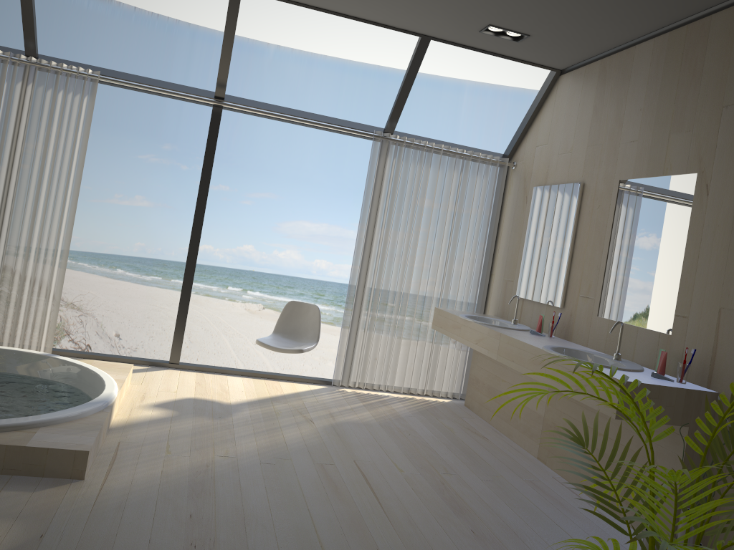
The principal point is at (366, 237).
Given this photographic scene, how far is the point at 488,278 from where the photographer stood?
17.5 feet

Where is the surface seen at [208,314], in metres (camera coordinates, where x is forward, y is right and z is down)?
(14.95, -3.72, 1.83)

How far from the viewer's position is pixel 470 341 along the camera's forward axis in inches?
174

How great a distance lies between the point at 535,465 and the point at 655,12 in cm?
279

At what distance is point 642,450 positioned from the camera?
3199mm

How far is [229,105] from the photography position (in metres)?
4.80

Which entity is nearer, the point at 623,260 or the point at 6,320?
the point at 623,260

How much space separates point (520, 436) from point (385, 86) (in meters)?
12.2

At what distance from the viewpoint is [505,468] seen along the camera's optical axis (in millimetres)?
3811

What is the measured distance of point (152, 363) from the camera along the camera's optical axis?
4829 mm

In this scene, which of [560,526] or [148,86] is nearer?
[560,526]

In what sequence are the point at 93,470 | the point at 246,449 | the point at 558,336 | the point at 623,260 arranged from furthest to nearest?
the point at 558,336, the point at 623,260, the point at 246,449, the point at 93,470

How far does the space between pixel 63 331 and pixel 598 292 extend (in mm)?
12818

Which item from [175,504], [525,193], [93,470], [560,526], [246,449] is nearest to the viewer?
[175,504]

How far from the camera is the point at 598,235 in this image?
161 inches

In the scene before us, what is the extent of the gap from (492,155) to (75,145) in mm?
3236

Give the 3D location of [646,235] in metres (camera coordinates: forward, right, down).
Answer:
(3.65, 1.60, -0.01)

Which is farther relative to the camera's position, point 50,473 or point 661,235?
point 661,235

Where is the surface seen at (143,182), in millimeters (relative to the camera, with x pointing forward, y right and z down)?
(14360, -5053, -1239)

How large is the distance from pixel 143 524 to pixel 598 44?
3.82m

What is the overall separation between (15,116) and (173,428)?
2.57 m

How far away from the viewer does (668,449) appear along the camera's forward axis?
3036mm

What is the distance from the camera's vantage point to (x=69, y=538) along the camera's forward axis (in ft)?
7.28
